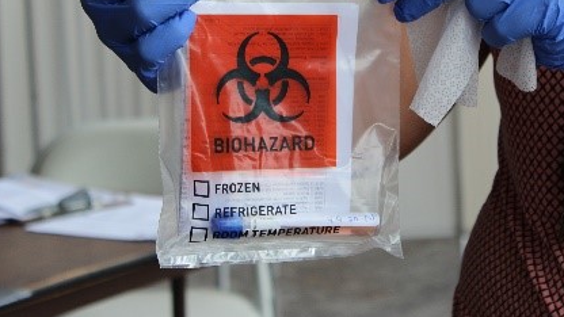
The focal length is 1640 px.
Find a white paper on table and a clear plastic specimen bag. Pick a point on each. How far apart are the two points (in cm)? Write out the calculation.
White paper on table: pixel (109, 221), depth: about 198.4 cm
Clear plastic specimen bag: pixel (284, 54), depth: about 109.2 cm
Offset in the image plane: about 33.0 cm
Depth offset = 198.4 - 109.2 = 89.2 cm
Total distance = sqrt(offset in the image plane^2 + depth offset^2) = sqrt(33.0^2 + 89.2^2) = 95.1 cm
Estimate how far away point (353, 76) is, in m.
1.11
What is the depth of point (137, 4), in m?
1.10
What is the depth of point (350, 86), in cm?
111.2
